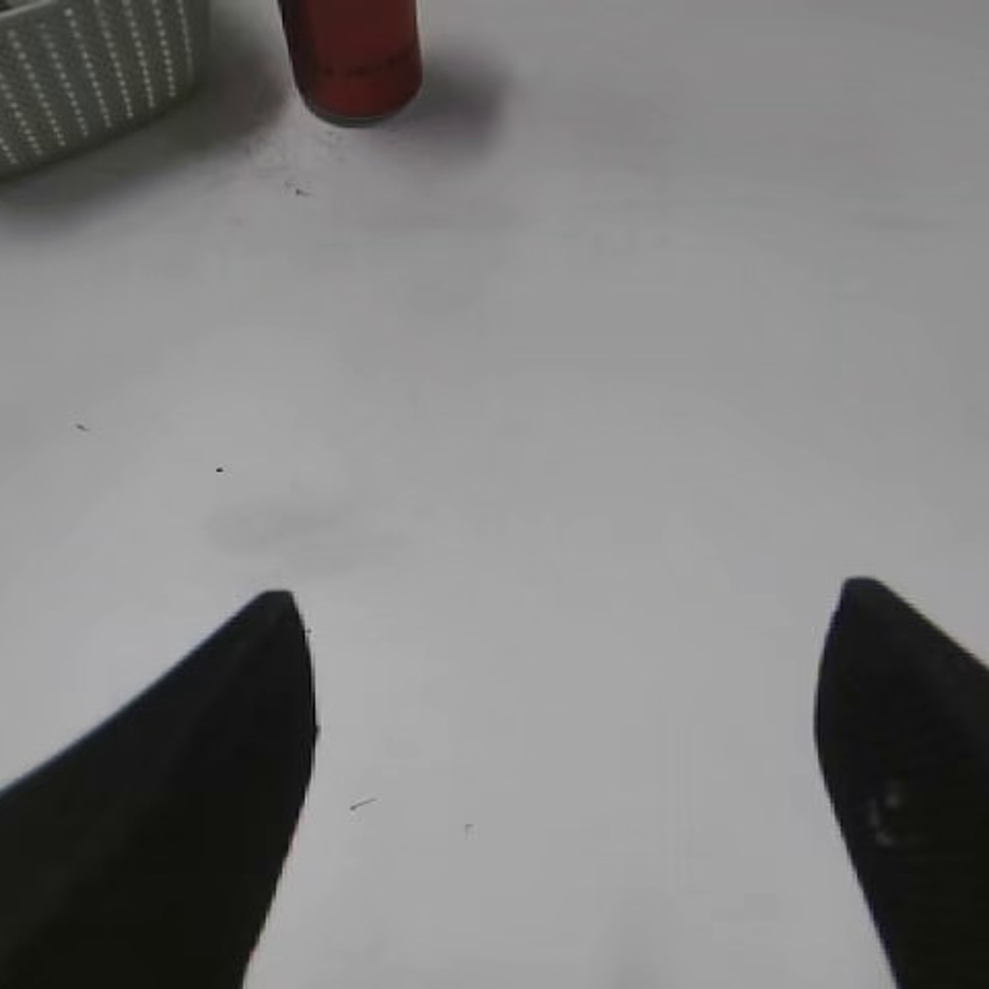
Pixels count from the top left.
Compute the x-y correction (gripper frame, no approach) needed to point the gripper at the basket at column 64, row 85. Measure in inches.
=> The gripper should go 7.3 inches to the left and 1.6 inches up.
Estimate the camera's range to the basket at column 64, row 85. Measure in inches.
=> It's 15.2 inches away.
